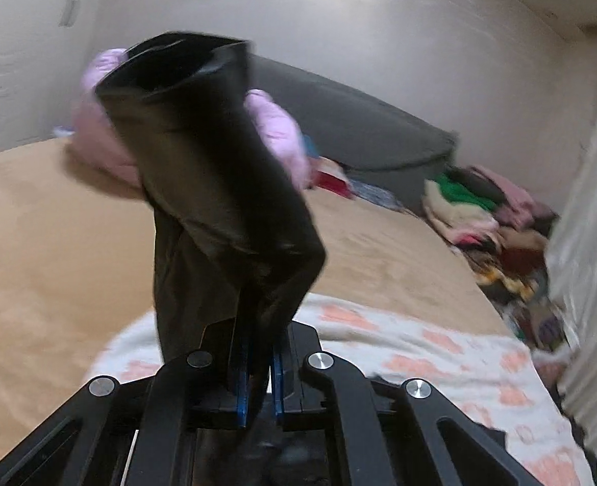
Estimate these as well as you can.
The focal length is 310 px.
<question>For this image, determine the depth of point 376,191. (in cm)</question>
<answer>198.8 cm or so.</answer>
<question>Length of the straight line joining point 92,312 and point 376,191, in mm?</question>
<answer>It's about 1848 mm.</answer>
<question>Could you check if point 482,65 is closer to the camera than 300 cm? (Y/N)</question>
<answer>Y</answer>
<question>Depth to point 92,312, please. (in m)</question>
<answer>The depth is 0.388 m.</answer>
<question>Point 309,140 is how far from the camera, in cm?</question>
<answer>Maybe 195.7 cm.</answer>
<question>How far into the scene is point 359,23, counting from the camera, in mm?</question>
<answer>Estimated at 1861 mm.</answer>
